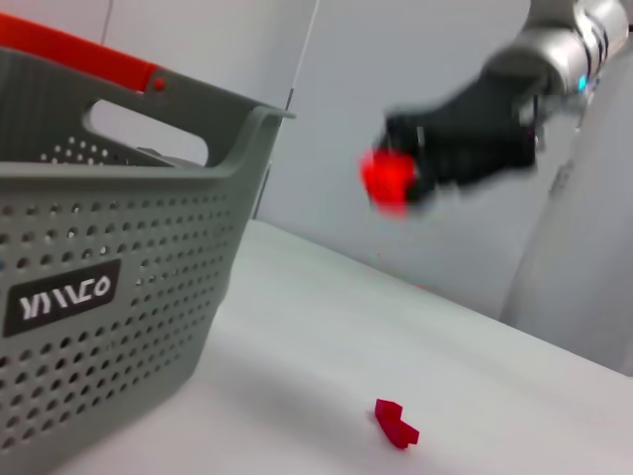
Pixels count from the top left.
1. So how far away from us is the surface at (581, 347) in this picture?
about 850 mm
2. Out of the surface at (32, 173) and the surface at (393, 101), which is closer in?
the surface at (32, 173)
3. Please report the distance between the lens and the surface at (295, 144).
about 914 mm
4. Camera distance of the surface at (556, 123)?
about 799 mm
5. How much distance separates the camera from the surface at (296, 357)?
about 510 mm
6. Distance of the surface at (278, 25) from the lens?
about 808 mm
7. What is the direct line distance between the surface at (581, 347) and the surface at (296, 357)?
about 520 mm
